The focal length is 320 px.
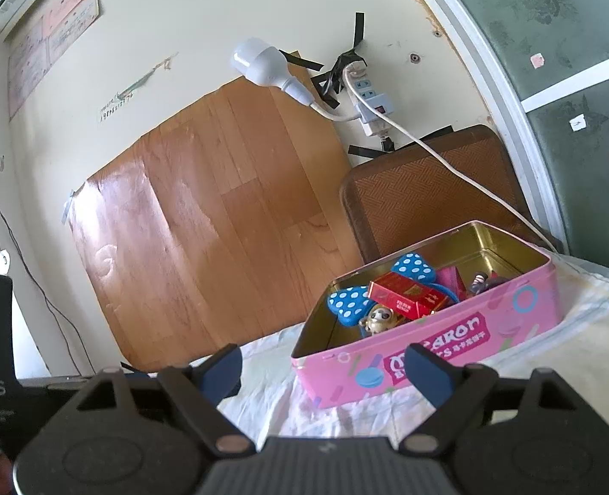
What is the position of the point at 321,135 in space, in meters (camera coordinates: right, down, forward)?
(0.030, -0.223, 0.604)

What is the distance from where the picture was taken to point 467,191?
570mm

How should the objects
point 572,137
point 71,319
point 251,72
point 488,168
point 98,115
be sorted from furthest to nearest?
point 71,319 > point 98,115 > point 488,168 > point 251,72 > point 572,137

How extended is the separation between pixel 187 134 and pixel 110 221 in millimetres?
305

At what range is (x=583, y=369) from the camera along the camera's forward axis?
0.17 meters

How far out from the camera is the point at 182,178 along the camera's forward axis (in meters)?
0.66

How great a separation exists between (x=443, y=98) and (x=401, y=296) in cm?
47.2

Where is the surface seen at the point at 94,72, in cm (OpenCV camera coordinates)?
(-62.6, -52.9, 68.2)

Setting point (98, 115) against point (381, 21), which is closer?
point (381, 21)

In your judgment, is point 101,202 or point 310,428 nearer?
point 310,428

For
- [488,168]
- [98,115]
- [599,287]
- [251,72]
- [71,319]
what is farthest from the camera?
[71,319]

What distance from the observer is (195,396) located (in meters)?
0.07

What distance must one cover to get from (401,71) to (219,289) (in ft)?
2.02

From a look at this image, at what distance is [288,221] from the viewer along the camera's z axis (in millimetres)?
646

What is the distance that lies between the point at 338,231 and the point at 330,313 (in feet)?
0.61

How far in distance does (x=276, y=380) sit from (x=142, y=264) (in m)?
0.47

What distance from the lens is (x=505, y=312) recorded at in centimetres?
25.6

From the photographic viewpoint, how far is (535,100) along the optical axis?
1.316 feet

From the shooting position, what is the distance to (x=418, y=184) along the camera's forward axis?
1.908ft

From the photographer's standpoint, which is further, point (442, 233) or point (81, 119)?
point (81, 119)

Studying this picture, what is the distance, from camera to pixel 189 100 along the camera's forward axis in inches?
25.71

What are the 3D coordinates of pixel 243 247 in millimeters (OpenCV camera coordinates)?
(-129, -1, 664)

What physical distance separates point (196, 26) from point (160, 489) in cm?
87.5
